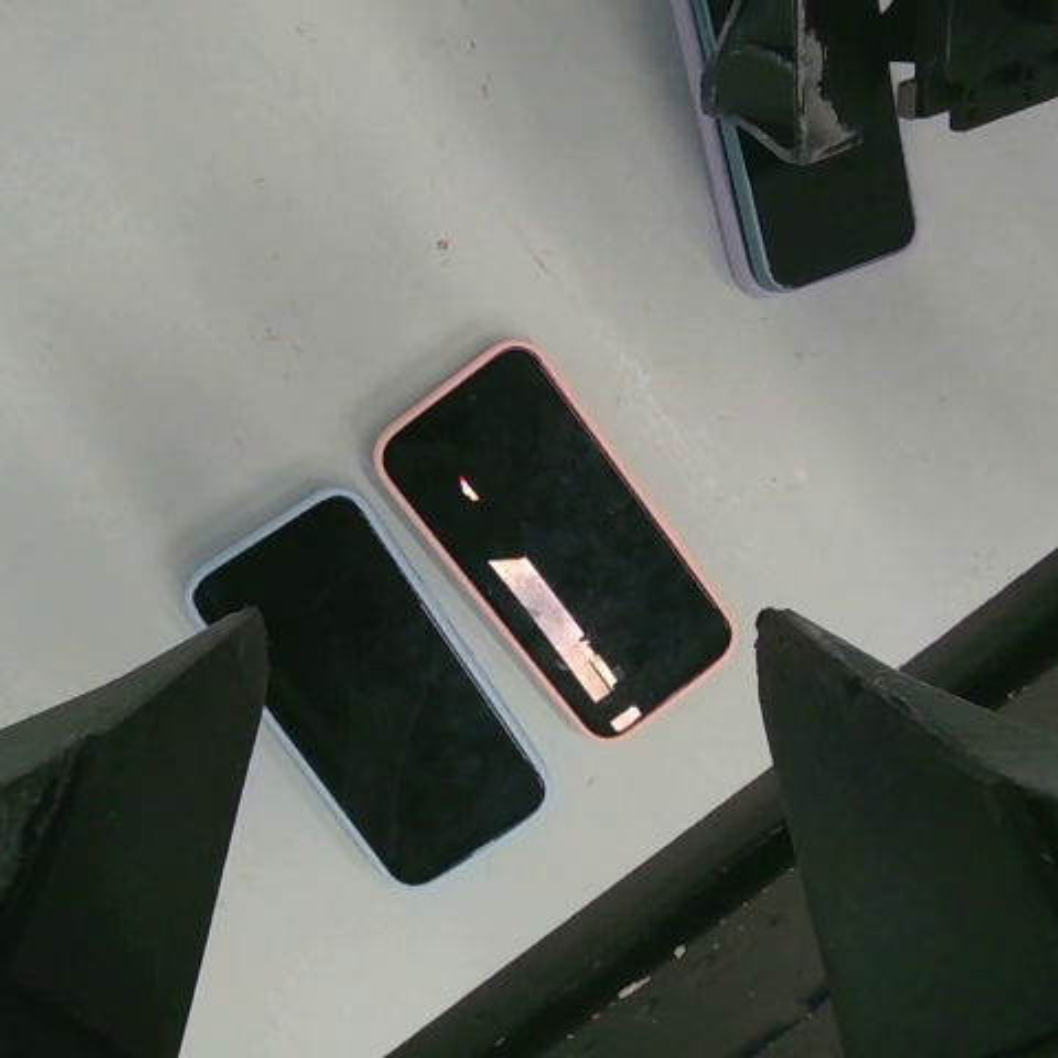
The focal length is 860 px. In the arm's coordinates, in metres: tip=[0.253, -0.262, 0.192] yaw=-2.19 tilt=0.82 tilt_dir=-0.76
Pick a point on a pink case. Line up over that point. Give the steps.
Pink case: pixel (552, 543)
Where the gripper would land: (449, 549)
Gap right in the picture ≈ 0.038 m
Gap up in the picture ≈ 0.001 m
Picture right, in the arm's axes = (cos(yaw), sin(yaw)) = (cos(-2.19), sin(-2.19)) = (-0.580, -0.814)
Picture up, in the arm's axes = (-sin(yaw), cos(yaw)) = (0.814, -0.580)
Move = gap right * picture right + gap up * picture up = 0.038 * (-0.580, -0.814) + 0.001 * (0.814, -0.580) = (-0.021, -0.032) m
Goal = tip + move = (0.253, -0.262) + (-0.021, -0.032) = (0.232, -0.294) m
Length of the move = sqrt((-0.021)^2 + (-0.032)^2) = 0.038 m
Lined up before moving (within 0.02 m)? 0.038 >= 0.02, so no
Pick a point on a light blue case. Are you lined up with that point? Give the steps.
Light blue case: pixel (369, 686)
Where the gripper would land: (449, 549)
Gap right in the picture ≈ -0.031 m
Gap up in the picture ≈ -0.051 m
Picture right, in the arm's axes = (cos(yaw), sin(yaw)) = (cos(-2.19), sin(-2.19)) = (-0.580, -0.814)
Picture up, in the arm's axes = (-sin(yaw), cos(yaw)) = (0.814, -0.580)
Move = gap right * picture right + gap up * picture up = -0.031 * (-0.580, -0.814) + (-0.051) * (0.814, -0.580) = (-0.024, 0.055) m
Goal = tip + move = (0.253, -0.262) + (-0.024, 0.055) = (0.229, -0.207) m
Length of the move = sqrt((-0.024)^2 + 0.055^2) = 0.060 m
Lined up (within 0.02 m)? 0.060 >= 0.02, so no
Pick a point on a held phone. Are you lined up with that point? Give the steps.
Held phone: pixel (816, 199)
Where the gripper would land: (449, 549)
Gap right in the picture ≈ 0.135 m
Gap up in the picture ≈ 0.127 m
Picture right, in the arm's axes = (cos(yaw), sin(yaw)) = (cos(-2.19), sin(-2.19)) = (-0.580, -0.814)
Picture up, in the arm's axes = (-sin(yaw), cos(yaw)) = (0.814, -0.580)
Move = gap right * picture right + gap up * picture up = 0.135 * (-0.580, -0.814) + 0.127 * (0.814, -0.580) = (0.025, -0.184) m
Goal = tip + move = (0.253, -0.262) + (0.025, -0.184) = (0.278, -0.446) m
Length of the move = sqrt(0.025^2 + (-0.184)^2) = 0.186 m
Lined up (within 0.02 m)? 0.186 >= 0.02, so no
